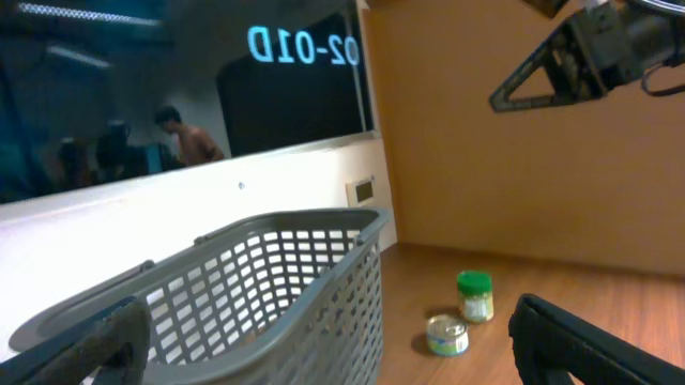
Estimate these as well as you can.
Query: Which sits further from the lens, pixel [116, 139] or pixel [268, 154]? Tell me briefly.
Result: Pixel [268, 154], by depth.
Query: Could you estimate how far pixel [641, 209] is from the camera? Tell me briefly.
Result: That's 777 mm.
Query: Tell me the distance between pixel [268, 154] and pixel [65, 143]. Tell me briefly.
Result: Straight line: 375 mm.
Query: Can you estimate how far pixel [510, 219] is from pixel [88, 338]? Tell me briefly.
Result: Roughly 1044 mm in a straight line.
Query: So how far away from us is pixel [134, 248] in this picture? Tell me briefly.
Result: It's roughly 607 mm from the lens.
Query: pixel [65, 143] further from lens than pixel [510, 219]
Result: No
